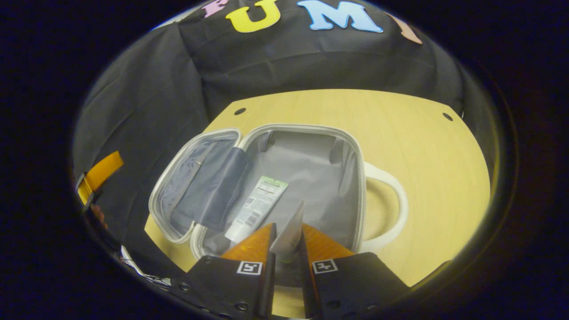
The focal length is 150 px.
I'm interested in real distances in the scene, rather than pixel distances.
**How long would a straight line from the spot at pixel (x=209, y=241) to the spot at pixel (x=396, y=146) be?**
448 mm or so.

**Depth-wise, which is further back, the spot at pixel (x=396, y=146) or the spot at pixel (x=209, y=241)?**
The spot at pixel (x=396, y=146) is farther.

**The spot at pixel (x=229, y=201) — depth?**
Somewhere near 236 mm.

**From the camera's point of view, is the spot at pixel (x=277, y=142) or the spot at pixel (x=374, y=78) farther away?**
The more distant is the spot at pixel (x=374, y=78).

